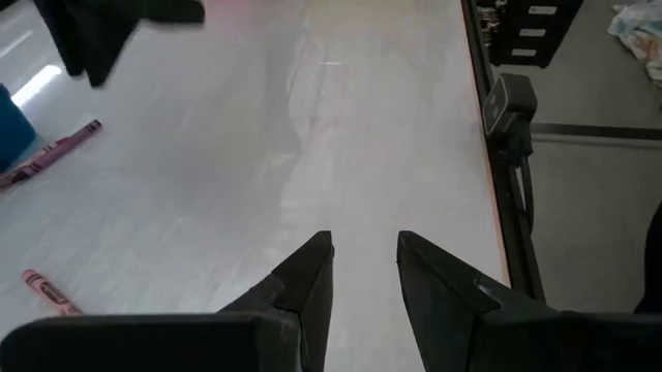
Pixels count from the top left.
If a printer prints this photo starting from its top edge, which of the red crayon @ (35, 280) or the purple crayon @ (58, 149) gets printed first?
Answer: the purple crayon
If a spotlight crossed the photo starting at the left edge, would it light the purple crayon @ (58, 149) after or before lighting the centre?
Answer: before
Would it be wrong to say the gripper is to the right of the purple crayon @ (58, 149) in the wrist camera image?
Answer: no
